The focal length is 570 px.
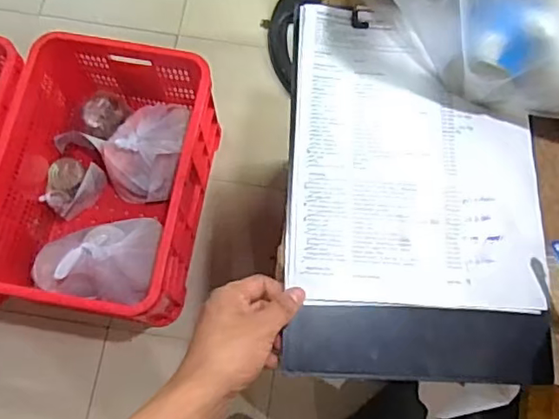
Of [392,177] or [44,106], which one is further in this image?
[44,106]

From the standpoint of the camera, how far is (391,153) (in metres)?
0.516

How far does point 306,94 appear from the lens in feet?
1.731

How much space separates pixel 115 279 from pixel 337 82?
82.1 centimetres

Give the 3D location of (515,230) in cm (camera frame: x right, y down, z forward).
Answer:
(20.9, 1.8, 50.9)

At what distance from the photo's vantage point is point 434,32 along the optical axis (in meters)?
0.459

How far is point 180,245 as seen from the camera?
1.169 m

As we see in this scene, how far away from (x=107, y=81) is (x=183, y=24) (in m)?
0.364

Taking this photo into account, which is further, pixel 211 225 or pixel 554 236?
pixel 211 225

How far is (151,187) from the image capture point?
130.5 centimetres

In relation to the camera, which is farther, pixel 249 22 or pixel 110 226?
pixel 249 22

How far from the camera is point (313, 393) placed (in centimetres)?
131.3

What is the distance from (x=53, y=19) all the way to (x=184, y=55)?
65.3cm

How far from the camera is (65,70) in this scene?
1330 millimetres

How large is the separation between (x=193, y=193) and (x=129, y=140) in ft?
0.613

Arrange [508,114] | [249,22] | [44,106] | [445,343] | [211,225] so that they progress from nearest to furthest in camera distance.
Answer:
[445,343]
[508,114]
[44,106]
[211,225]
[249,22]

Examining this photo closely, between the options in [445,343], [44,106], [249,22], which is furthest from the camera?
[249,22]

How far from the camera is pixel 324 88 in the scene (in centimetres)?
53.1

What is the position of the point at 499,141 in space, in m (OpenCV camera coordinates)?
(0.207, -0.064, 0.535)

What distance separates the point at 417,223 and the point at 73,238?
36.39 inches

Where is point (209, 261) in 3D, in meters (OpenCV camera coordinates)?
(-0.164, 0.121, 1.355)

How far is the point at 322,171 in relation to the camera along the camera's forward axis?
51.1cm

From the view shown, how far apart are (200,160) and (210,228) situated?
0.215 metres
